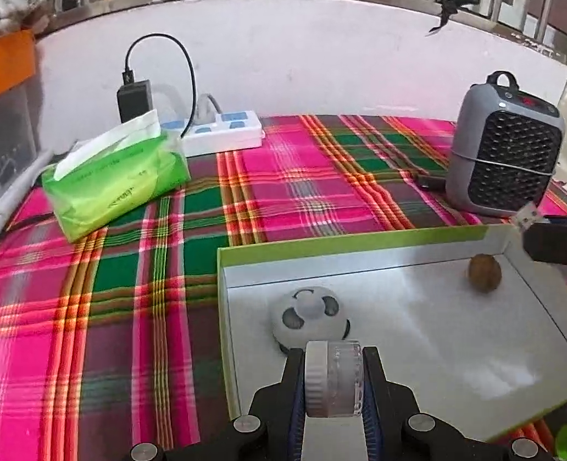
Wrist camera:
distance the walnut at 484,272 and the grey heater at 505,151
12.6 cm

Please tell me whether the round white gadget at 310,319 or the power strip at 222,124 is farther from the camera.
the power strip

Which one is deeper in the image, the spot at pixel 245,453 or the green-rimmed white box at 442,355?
the green-rimmed white box at 442,355

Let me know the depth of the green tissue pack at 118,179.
28.4 cm

